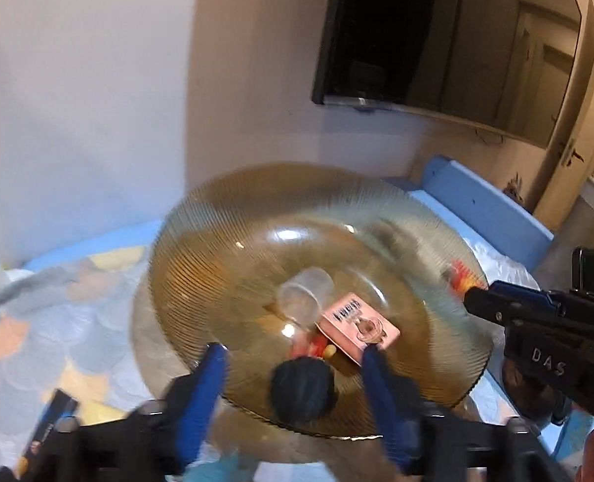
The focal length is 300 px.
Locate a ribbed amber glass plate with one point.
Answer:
(205, 239)

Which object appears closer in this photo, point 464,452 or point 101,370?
point 464,452

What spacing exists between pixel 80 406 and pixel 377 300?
0.897 ft

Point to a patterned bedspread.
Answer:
(22, 362)

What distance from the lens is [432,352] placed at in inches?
8.48

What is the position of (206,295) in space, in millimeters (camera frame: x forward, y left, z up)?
(234, 73, -43)

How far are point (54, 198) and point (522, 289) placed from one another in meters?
0.424

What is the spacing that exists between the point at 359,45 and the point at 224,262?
0.232 m

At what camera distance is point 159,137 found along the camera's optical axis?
28.6 cm

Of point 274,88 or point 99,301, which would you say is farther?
point 274,88

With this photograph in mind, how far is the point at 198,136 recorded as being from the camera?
0.313 metres

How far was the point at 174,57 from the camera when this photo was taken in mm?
241

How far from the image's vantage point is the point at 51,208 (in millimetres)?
246

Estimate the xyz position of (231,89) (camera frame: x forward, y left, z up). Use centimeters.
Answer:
(29.9, 7.0, 16.8)

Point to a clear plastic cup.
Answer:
(306,295)

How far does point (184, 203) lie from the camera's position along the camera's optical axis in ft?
0.769

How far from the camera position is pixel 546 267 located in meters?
0.314

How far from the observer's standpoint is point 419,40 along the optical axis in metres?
0.252

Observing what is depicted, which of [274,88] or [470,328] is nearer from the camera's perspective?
[470,328]

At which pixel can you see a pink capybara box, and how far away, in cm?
(360, 325), 23.2 cm

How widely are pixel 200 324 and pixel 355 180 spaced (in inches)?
8.53
